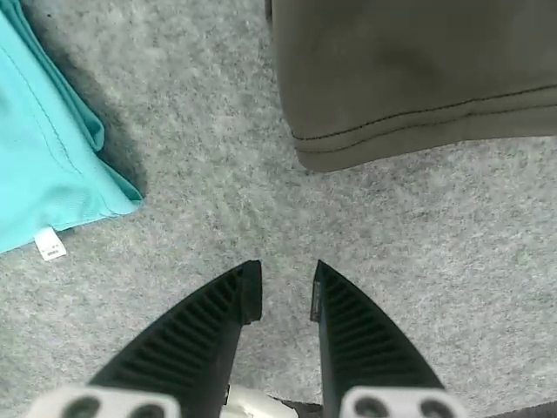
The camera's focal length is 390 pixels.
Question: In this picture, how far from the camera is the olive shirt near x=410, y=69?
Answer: 5.5 inches

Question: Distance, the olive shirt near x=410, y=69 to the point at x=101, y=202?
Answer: 5.8 inches

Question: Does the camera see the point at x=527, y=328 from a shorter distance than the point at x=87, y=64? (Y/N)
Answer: N

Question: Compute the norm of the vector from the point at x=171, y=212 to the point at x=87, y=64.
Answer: 3.0 inches

